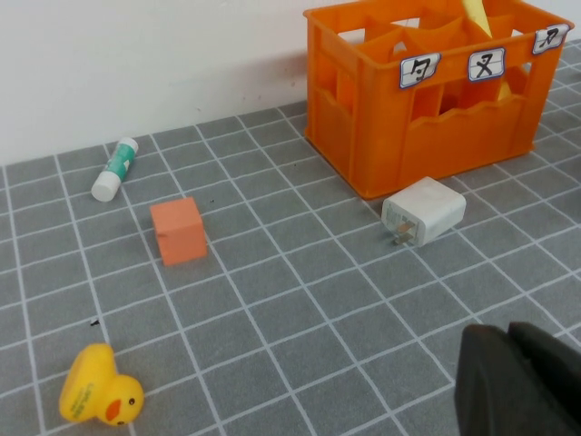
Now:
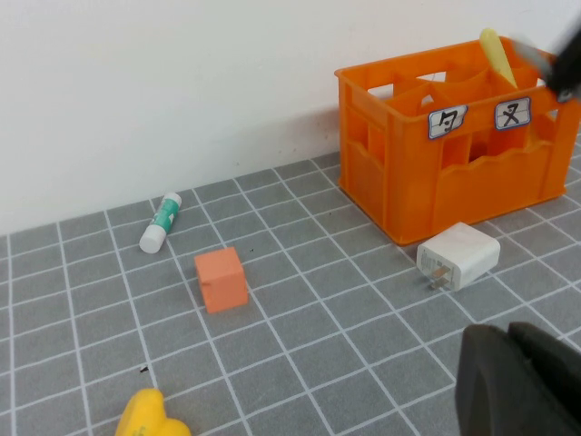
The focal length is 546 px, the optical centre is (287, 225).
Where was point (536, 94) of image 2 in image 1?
[510, 45]
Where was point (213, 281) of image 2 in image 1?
[170, 232]
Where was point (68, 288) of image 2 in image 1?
[14, 236]
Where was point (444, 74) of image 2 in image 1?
[418, 19]
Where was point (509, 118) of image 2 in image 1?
[483, 69]
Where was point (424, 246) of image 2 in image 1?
[390, 201]
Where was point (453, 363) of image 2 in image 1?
[414, 320]
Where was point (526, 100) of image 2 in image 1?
[501, 50]
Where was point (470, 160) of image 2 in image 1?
[441, 112]
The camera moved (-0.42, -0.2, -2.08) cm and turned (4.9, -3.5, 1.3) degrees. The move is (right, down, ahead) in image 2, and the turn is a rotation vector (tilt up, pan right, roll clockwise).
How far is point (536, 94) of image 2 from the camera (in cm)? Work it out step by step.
Match in image 1: (510, 45)
Lens distortion: small
With the camera's turn undone = (510, 45) rotated by (-4.9, 3.5, -1.3) degrees = (540, 86)
Parallax in y = 86 − 94 = -8 px, too small to triangulate
Depth ≈ 50.3 cm
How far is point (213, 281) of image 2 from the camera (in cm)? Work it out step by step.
Match in image 1: (170, 232)
Lens distortion: small
With the camera's turn undone = (170, 232) rotated by (-4.9, 3.5, -1.3) degrees = (205, 281)
Parallax in x = 205 − 213 = -8 px, too small to triangulate
Depth ≈ 47.1 cm
